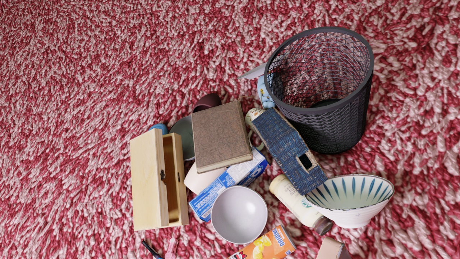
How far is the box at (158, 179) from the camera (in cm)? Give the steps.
Opposite edges: (155, 128), (161, 228)
Actual size: about 26.4 cm
Apparent size = sqrt((161 - 155)^2 + (228 - 128)^2) = 100 px
Focal length: about 330 px
Distance = focal length * actual size / apparent size = 330 * 26.4 / 100 = 87.1 cm
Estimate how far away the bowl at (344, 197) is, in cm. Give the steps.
Opposite edges: (305, 196), (392, 196)
Actual size: about 18.4 cm
Apparent size = 392 - 305 = 87 px
Distance = focal length * actual size / apparent size = 330 * 18.4 / 87 = 69.8 cm
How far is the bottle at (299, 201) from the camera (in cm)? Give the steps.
Opposite edges: (273, 179), (327, 232)
Actual size: about 17.3 cm
Apparent size = sqrt((327 - 273)^2 + (232 - 179)^2) = 76 px
Distance = focal length * actual size / apparent size = 330 * 17.3 / 76 = 75.1 cm
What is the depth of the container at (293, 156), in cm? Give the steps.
Opposite edges: (263, 111), (314, 188)
Actual size: about 21.2 cm
Apparent size = sqrt((314 - 263)^2 + (188 - 111)^2) = 92 px
Distance = focal length * actual size / apparent size = 330 * 21.2 / 92 = 76.0 cm
